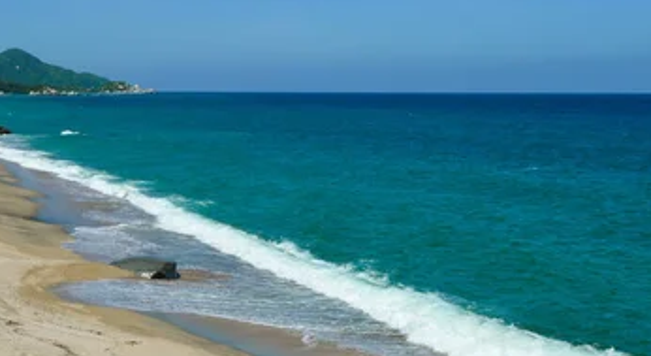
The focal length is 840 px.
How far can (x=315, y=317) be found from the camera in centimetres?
1812

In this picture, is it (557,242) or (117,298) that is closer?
(117,298)

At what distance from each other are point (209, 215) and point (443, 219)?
8.69 metres

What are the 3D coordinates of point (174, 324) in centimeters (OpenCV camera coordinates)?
(-303, 292, 1678)

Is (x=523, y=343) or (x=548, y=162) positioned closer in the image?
(x=523, y=343)

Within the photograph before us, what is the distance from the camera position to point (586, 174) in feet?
158

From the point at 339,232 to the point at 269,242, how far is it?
9.28 feet

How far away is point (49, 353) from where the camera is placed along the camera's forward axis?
508 inches

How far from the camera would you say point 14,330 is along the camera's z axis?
14099 mm

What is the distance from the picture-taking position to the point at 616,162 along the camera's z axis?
55.7m

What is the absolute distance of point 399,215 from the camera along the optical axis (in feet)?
104

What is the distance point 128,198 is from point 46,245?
12.3 metres

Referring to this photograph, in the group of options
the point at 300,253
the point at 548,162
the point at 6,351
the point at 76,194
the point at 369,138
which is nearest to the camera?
the point at 6,351

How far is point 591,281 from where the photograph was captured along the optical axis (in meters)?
22.0

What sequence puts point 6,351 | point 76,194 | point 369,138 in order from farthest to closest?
point 369,138, point 76,194, point 6,351

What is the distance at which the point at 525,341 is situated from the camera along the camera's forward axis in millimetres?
16597

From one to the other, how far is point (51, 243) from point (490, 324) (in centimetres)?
1333

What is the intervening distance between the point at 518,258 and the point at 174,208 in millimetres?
14532

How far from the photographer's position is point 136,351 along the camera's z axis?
46.4 ft

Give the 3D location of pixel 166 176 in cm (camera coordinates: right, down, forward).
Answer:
(-857, -9, 4485)

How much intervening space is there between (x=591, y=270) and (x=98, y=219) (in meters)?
16.9

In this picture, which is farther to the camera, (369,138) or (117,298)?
(369,138)

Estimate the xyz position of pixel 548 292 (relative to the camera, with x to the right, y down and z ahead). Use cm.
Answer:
(532, 273, 2082)
